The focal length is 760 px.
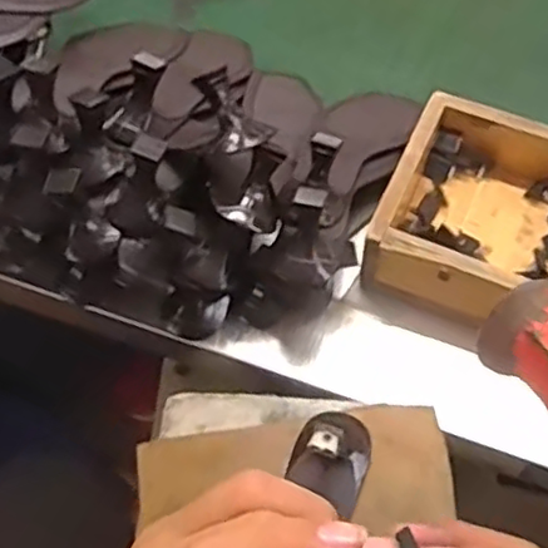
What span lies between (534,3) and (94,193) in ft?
1.610

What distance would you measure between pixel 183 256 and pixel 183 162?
69mm

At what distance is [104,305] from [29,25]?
0.206 metres

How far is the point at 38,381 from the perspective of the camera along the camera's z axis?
1360 mm

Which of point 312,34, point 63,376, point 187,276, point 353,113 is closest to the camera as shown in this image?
point 187,276

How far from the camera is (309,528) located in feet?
0.691

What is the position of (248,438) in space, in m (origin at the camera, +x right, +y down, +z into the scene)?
(-0.015, 0.102, 0.471)

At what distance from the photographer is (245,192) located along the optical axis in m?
0.491

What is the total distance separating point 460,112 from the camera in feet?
1.869

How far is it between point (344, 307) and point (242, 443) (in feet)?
0.456

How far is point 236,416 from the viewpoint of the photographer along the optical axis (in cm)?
48.1

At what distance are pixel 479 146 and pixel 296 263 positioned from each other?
19.2cm

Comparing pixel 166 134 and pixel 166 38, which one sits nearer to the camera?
pixel 166 134

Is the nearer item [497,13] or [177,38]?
[177,38]

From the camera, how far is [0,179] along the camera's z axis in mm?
527

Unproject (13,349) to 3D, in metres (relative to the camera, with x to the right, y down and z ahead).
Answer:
(-0.440, 0.129, 1.323)

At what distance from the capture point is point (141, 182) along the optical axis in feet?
1.666

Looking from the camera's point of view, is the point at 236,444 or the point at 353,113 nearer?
the point at 236,444

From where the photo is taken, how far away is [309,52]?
716mm

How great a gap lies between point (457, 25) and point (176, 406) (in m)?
0.475

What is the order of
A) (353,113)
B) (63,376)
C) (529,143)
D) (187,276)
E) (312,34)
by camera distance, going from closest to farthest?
(187,276) < (529,143) < (353,113) < (312,34) < (63,376)

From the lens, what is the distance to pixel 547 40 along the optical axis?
2.407 ft

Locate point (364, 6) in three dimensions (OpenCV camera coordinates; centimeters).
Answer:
(8.8, -25.7, 74.3)
